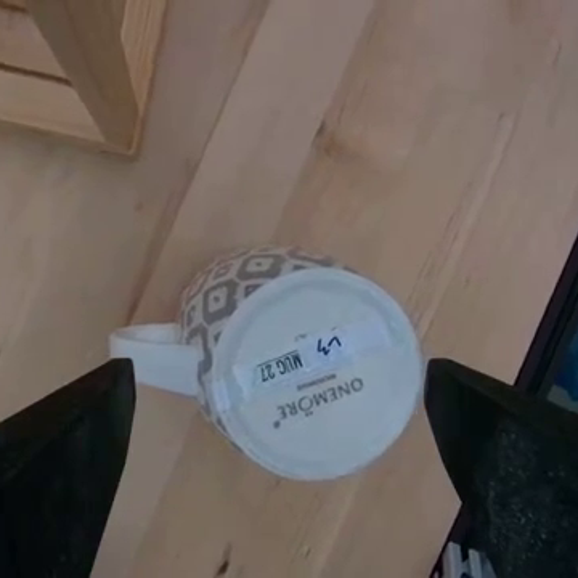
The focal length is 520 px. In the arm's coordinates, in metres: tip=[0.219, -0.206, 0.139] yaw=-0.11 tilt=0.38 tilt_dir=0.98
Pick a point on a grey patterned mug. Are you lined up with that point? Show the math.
Grey patterned mug: pixel (309, 370)
Going straight down, the gripper lands at: (248, 357)
Offset right in the image ≈ 0.020 m
Offset up in the image ≈ -0.005 m
Image right, in the arm's axes = (cos(yaw), sin(yaw)) = (cos(-0.11), sin(-0.11)) = (0.994, -0.110)
Image up, in the arm's axes = (-sin(yaw), cos(yaw)) = (0.110, 0.994)
Move = offset right * image right + offset up * image up = 0.020 * (0.994, -0.110) + (-0.005) * (0.110, 0.994) = (0.019, -0.007) m
Goal = tip + move = (0.219, -0.206) + (0.019, -0.007) = (0.238, -0.213) m
Length of the move = sqrt(0.019^2 + (-0.007)^2) = 0.02025 m
Lined up (within 0.02 m)? 0.02025 >= 0.02, so no
